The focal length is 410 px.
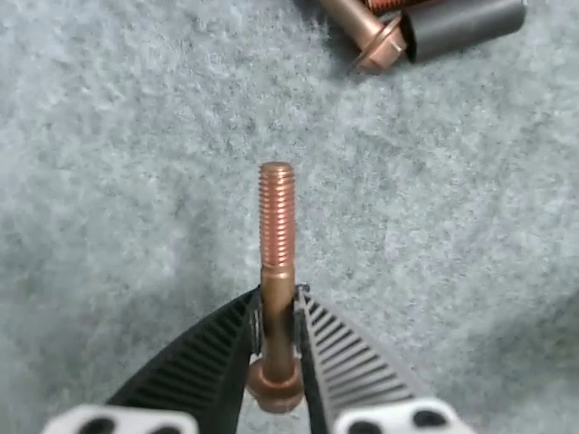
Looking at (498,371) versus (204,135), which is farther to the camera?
(498,371)

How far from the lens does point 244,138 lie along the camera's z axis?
15.3cm

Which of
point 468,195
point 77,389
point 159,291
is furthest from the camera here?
point 77,389

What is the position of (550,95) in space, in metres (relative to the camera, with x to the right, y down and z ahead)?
(0.091, -0.043, 0.142)

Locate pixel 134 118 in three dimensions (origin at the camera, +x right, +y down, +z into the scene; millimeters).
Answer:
(-58, -37, 152)

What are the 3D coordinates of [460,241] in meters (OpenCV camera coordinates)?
(0.069, 0.010, 0.165)

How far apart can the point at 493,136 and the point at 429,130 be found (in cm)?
2.3

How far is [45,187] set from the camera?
0.164 meters

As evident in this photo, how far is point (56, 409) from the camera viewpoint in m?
0.210

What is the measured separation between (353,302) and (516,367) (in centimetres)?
8.4

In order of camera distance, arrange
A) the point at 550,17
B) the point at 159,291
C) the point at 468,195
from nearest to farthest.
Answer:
the point at 550,17, the point at 468,195, the point at 159,291

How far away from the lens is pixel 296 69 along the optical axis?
0.467ft

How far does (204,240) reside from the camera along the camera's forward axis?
0.557 feet

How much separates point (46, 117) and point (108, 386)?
5.16 inches

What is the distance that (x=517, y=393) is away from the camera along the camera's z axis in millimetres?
195

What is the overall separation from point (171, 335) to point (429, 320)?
0.117m

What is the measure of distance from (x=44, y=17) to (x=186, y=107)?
0.056 meters

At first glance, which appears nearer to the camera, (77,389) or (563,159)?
(563,159)

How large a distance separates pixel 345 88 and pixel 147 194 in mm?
87

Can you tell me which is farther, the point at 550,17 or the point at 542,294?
the point at 542,294

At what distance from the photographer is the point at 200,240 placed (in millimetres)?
170

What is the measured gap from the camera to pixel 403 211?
0.161m

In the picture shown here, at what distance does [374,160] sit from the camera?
154 millimetres
